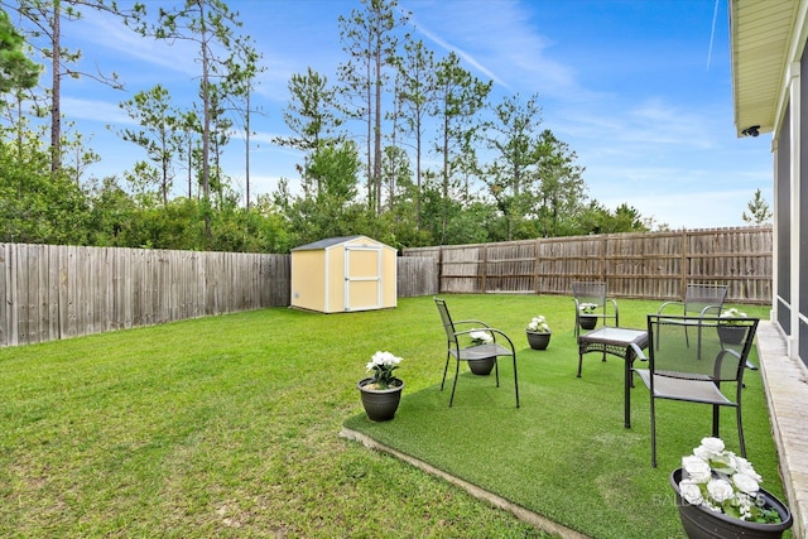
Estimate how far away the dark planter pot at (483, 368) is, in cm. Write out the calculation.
Opposite edges: (468, 364), (495, 361)
Real size: about 27.4 cm
Apparent size = sqrt((495 - 468)^2 + (364 - 361)^2) = 27 px
Focal length: about 380 px
Distance from the camera = focal length * real size / apparent size = 380 * 27.4 / 27 = 385.6 cm
